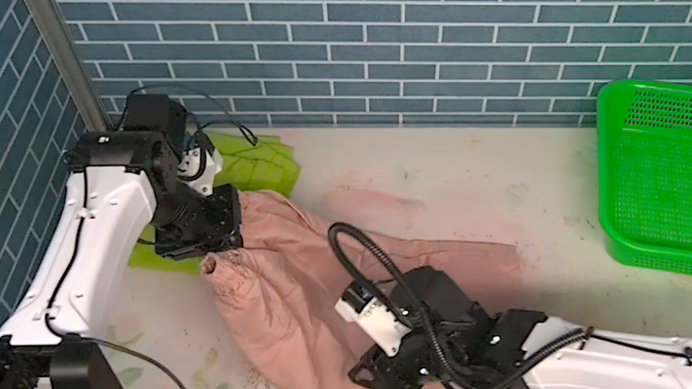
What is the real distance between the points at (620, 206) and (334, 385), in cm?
56.9
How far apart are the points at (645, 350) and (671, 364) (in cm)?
2.7
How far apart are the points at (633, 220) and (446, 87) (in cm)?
39.9
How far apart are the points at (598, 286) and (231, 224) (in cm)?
58.2
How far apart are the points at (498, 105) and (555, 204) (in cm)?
22.7
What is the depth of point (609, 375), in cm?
55.3
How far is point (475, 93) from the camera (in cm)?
123.7
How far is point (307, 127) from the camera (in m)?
1.280
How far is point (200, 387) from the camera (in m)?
0.931
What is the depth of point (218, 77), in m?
1.208
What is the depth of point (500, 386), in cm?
61.3
